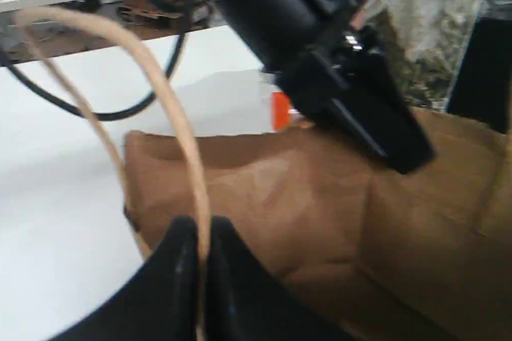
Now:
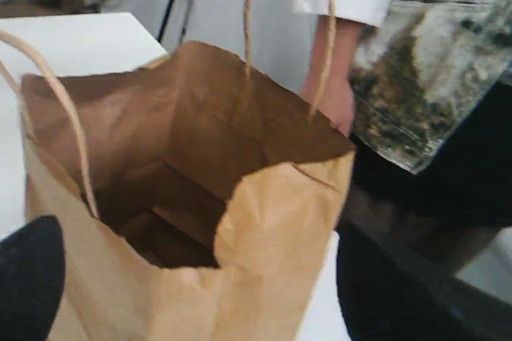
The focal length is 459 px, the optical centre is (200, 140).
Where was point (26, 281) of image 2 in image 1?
on the gripper
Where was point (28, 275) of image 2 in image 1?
on the gripper
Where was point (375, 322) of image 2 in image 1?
on the gripper
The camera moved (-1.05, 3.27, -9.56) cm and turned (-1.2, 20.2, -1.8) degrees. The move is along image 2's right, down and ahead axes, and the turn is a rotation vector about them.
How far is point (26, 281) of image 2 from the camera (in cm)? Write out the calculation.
Same point in image 1: it moves with the camera, so can't triangulate
Depth by eye ≈ 9.6 cm
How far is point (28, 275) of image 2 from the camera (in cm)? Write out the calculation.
Same point in image 1: it moves with the camera, so can't triangulate
Depth by eye ≈ 9.7 cm
